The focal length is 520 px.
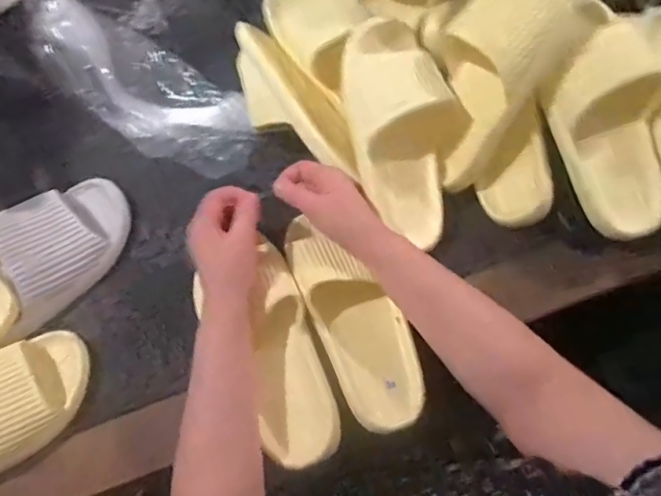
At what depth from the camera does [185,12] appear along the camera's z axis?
76.3 centimetres

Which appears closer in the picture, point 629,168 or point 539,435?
point 539,435

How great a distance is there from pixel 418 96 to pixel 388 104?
33mm

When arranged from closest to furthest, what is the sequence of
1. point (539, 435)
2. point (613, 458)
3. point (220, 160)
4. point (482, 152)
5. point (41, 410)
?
point (613, 458) < point (539, 435) < point (41, 410) < point (482, 152) < point (220, 160)

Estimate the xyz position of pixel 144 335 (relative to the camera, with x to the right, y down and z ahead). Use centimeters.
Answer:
(-20.6, 9.7, 57.3)

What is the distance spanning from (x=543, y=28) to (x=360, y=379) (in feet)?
1.266

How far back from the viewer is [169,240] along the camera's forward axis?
61.8 cm

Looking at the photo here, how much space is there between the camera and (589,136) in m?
0.552

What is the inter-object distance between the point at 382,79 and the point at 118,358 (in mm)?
416

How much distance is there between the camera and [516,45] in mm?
508

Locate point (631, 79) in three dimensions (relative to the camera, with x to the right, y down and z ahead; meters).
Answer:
(0.310, -0.173, 0.531)

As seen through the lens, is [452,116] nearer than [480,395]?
No

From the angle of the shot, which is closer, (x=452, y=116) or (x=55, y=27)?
(x=452, y=116)

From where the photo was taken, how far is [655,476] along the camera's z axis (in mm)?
314

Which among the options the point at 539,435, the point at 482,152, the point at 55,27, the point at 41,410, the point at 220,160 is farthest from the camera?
the point at 55,27

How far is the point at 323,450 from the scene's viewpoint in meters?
0.485

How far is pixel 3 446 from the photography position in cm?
48.6

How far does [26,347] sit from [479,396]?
1.475ft

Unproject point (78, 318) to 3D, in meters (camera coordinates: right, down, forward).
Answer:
(-0.272, 0.076, 0.558)

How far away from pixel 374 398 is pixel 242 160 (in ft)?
1.083

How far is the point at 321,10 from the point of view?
2.071 feet

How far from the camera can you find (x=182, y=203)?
24.80 inches

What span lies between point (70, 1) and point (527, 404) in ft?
2.566
